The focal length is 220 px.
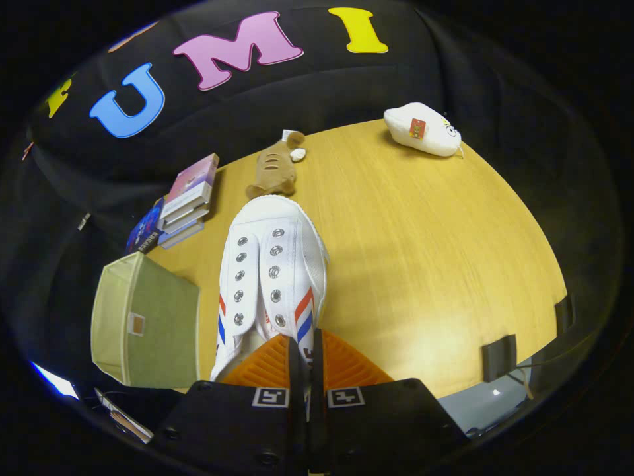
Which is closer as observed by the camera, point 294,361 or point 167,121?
point 294,361

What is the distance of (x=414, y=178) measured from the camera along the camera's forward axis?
1.340 ft

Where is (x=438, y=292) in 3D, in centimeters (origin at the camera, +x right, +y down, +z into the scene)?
(17.9, 8.9, 27.2)

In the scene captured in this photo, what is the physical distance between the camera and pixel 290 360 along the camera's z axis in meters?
0.10

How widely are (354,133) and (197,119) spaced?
0.54m

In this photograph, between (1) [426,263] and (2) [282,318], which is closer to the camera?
(2) [282,318]

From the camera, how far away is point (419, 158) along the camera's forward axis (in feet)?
1.44

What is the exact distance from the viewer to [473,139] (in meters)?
0.67

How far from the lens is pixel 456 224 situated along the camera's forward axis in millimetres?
321

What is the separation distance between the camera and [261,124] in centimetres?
64.4

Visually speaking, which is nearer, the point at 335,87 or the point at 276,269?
the point at 276,269

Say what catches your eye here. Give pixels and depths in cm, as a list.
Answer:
- brown plush toy (275, 170): 47.3 cm
- tabletop (442, 264): 29.4 cm
- white plush toy (423, 130): 35.8 cm
- white shoe (271, 264): 14.0 cm
- storage box (147, 324): 23.9 cm

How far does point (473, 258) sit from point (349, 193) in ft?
0.91

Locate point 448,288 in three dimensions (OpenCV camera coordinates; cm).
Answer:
(19.4, 8.3, 27.0)

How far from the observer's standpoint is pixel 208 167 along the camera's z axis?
0.55 m

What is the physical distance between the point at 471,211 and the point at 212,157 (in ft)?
2.33

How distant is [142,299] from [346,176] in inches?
19.28

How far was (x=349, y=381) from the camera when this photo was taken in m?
0.08
